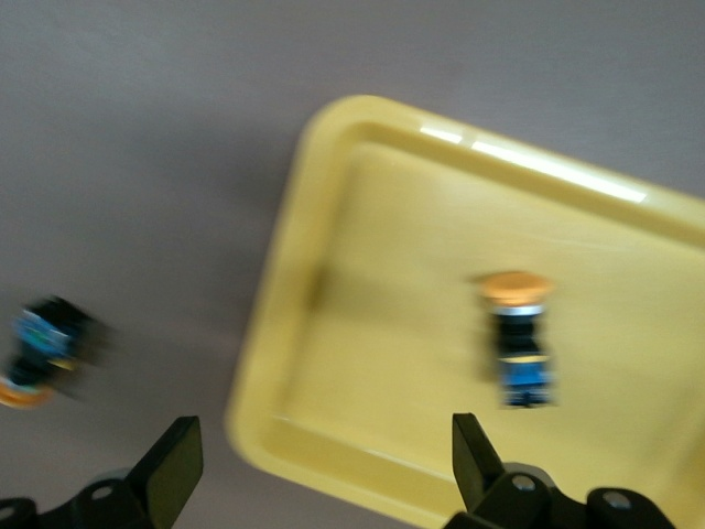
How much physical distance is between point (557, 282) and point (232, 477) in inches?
11.32

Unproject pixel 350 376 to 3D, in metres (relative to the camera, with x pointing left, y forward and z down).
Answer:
(0.003, 0.309, 0.080)

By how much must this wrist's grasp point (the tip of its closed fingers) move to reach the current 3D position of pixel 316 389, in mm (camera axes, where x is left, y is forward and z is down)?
(17, 151, 31)

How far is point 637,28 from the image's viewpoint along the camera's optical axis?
0.24 meters

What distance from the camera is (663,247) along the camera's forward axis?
0.26m

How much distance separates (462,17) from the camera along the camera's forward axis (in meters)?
0.25

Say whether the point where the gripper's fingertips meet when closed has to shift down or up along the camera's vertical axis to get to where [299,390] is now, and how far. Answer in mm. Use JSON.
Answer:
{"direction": "down", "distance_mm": 33}

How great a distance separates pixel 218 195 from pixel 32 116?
141 millimetres

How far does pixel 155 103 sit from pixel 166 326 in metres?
0.16

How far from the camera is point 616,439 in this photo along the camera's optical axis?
29.6cm

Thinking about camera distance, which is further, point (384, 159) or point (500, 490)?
point (384, 159)

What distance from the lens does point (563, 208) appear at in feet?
0.86

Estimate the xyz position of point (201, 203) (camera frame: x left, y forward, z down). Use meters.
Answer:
(0.105, 0.291, -0.043)

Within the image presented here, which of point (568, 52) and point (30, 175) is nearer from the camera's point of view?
point (568, 52)

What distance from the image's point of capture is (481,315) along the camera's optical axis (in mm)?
286

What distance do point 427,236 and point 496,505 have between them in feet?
0.65

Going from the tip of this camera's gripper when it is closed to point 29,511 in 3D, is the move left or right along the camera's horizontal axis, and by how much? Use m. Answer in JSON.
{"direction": "left", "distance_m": 0.064}

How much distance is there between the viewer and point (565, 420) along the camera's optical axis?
0.30m

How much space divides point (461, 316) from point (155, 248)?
0.719ft

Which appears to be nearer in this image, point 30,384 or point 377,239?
point 377,239

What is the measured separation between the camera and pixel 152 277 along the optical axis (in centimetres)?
30.9

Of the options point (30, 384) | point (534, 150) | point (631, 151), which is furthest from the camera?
point (30, 384)

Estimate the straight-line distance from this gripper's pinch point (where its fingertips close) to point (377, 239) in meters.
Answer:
0.14

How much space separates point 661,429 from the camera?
290 mm

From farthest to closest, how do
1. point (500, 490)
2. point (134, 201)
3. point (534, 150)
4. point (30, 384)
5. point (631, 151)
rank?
point (30, 384)
point (134, 201)
point (631, 151)
point (534, 150)
point (500, 490)

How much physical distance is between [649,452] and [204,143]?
1.220 ft

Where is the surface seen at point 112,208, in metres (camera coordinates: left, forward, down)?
(0.171, 0.300, -0.041)
